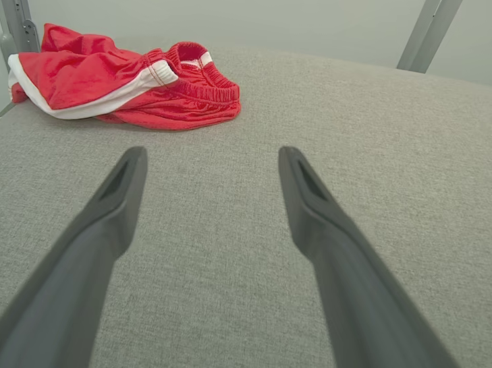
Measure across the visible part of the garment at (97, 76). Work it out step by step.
Actual size ≈ 25.8 cm
Edges: (9, 65), (239, 94)
Apparent size = √((239 - 9)² + (94 - 65)²) = 232 px
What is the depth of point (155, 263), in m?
0.224
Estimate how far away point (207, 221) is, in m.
0.249
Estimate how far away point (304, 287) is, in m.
0.217
